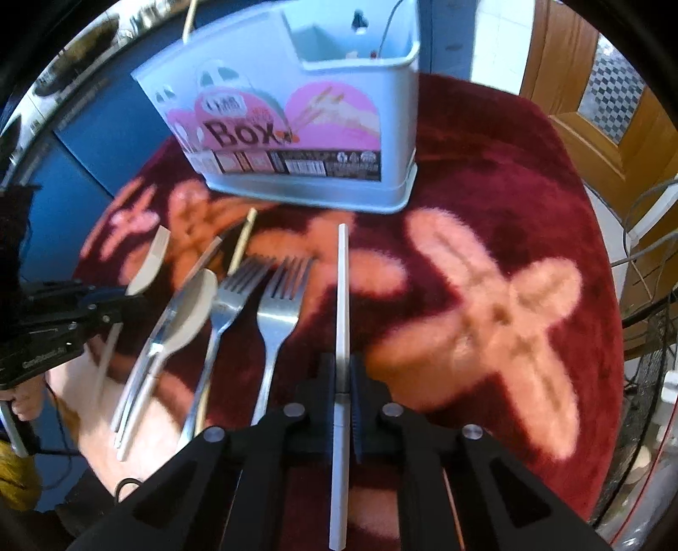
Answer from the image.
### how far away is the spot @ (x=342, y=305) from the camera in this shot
It's roughly 132 millimetres from the lens.

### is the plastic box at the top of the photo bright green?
no, the plastic box is light blue.

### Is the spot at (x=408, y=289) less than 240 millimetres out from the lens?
Yes.

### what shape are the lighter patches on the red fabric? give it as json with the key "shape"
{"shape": "flower"}

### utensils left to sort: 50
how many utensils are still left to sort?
there are 50 utensils left to sort.

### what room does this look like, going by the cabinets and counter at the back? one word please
kitchen

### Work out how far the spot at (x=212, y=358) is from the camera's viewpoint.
135 millimetres.

